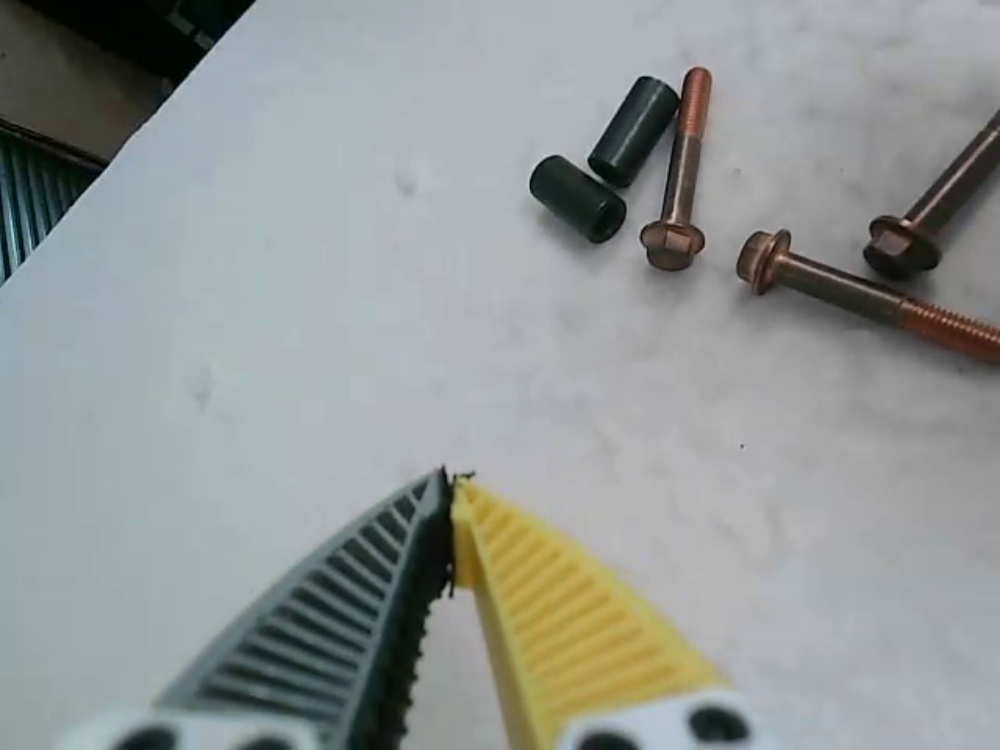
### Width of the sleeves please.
About 1.8 centimeters.

